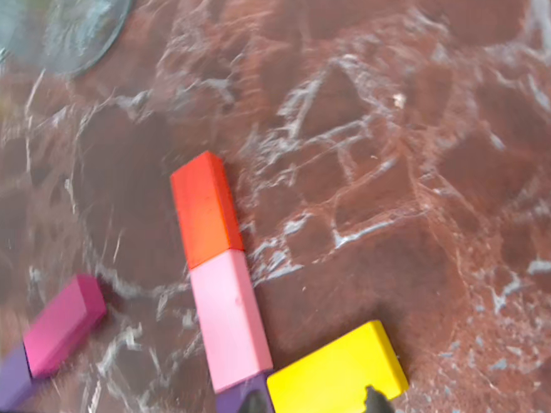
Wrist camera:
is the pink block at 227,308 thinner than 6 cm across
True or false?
True

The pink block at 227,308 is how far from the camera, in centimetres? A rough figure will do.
Roughly 22 cm from the viewpoint.

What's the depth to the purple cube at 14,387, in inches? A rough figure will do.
About 11 in from the camera.

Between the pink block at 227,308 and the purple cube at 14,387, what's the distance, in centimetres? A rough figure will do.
~18 cm

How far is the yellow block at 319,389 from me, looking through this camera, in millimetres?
Close to 190 mm.

